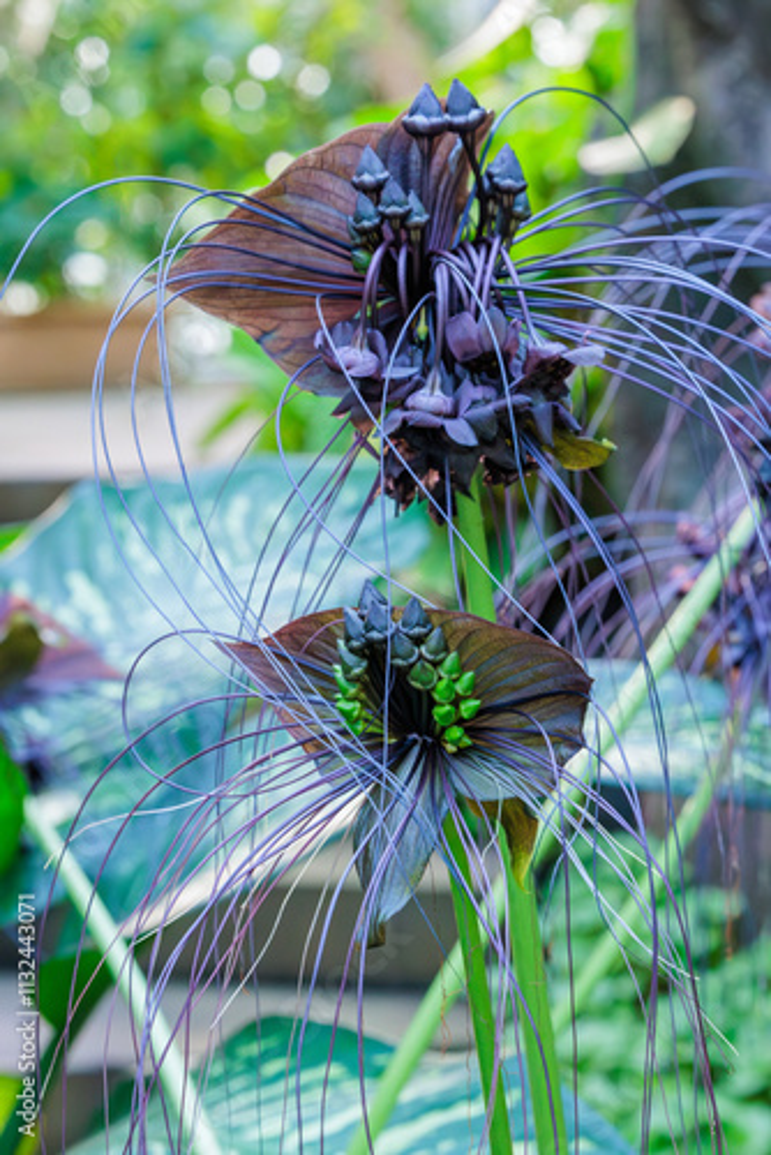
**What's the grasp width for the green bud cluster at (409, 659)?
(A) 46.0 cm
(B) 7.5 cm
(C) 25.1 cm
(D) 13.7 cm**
(B) 7.5 cm

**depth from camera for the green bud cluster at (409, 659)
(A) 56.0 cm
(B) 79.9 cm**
(B) 79.9 cm

